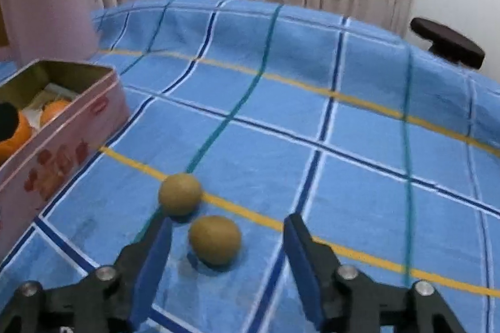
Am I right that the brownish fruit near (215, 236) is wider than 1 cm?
Yes

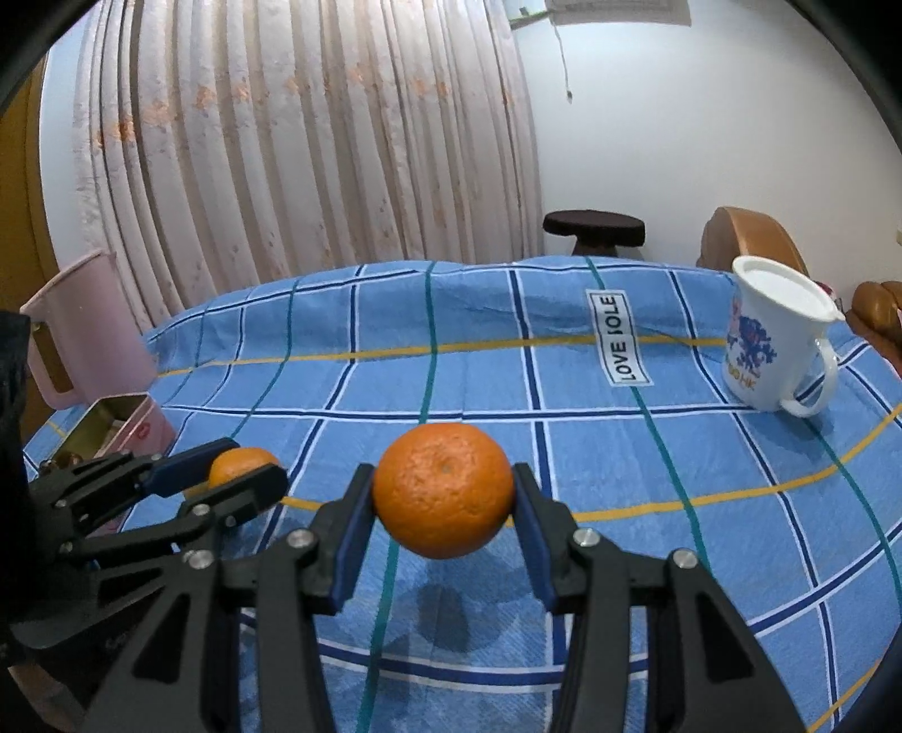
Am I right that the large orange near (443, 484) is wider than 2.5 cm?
Yes

